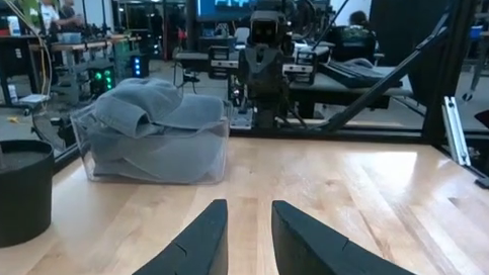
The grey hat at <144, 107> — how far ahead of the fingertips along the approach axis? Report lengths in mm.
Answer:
397
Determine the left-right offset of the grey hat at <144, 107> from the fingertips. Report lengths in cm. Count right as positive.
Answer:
-12.0
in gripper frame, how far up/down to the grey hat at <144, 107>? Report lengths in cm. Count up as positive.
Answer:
-5.0
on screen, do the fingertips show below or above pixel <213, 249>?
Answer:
above
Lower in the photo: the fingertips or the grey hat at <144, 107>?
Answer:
the fingertips
